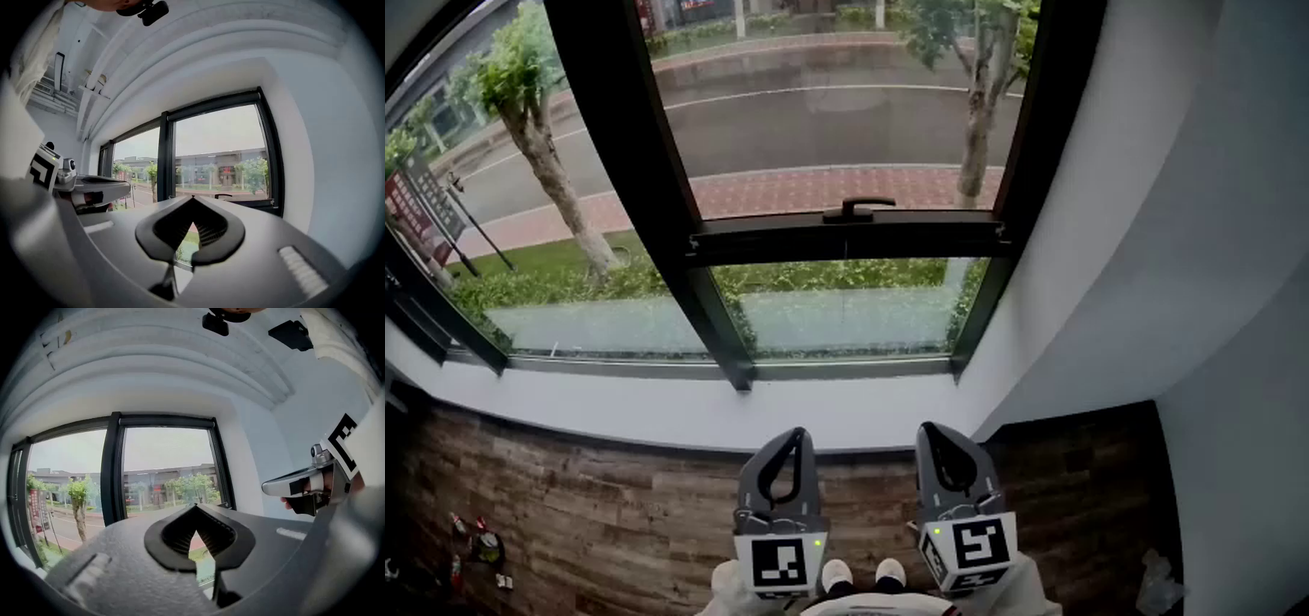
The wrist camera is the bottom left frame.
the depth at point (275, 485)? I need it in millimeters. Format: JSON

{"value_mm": 115}

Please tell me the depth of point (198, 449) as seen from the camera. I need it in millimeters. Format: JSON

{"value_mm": 777}

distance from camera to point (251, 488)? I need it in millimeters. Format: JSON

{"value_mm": 531}

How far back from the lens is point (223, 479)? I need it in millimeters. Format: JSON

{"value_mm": 711}

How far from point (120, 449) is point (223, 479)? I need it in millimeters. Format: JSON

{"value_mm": 798}

